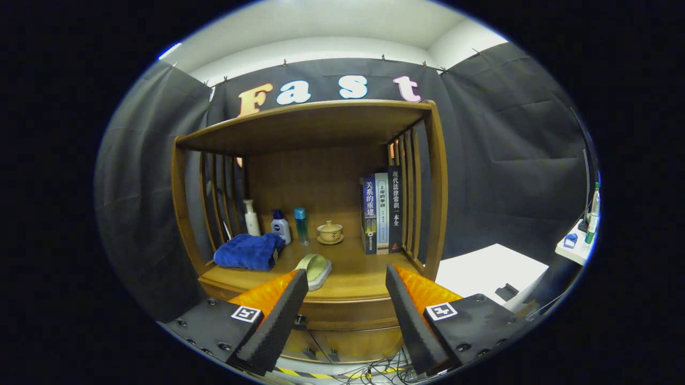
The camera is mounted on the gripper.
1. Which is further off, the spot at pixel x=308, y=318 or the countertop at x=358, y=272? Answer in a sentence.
Measured from the camera, the farther of the spot at pixel x=308, y=318 and the countertop at x=358, y=272 is the countertop at x=358, y=272.
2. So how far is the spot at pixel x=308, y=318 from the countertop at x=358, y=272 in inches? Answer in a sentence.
The distance from the spot at pixel x=308, y=318 to the countertop at x=358, y=272 is 6.9 inches.
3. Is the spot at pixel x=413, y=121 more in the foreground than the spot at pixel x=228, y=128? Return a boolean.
false
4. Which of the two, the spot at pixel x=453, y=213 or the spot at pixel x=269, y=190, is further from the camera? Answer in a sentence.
When the spot at pixel x=453, y=213 and the spot at pixel x=269, y=190 are compared by camera distance, the farther is the spot at pixel x=453, y=213.
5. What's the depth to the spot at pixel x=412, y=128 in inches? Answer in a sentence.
From where the picture was taken, the spot at pixel x=412, y=128 is about 14.0 inches away.
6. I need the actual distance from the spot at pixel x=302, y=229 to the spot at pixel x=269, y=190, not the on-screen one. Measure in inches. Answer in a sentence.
The estimated distance from the spot at pixel x=269, y=190 to the spot at pixel x=302, y=229 is 8.7 inches.
